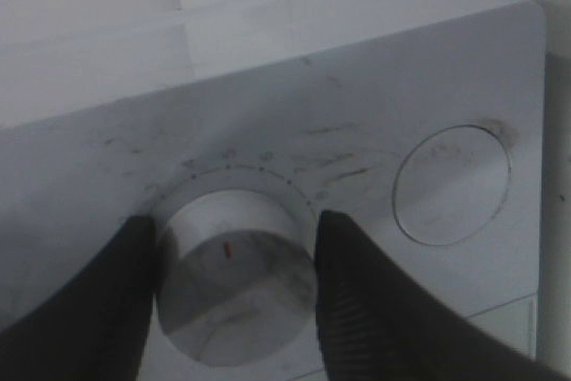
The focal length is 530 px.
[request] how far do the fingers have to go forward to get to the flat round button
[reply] 1.1 inches.
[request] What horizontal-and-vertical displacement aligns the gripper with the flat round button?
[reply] 2.4 inches right and 0.0 inches up.
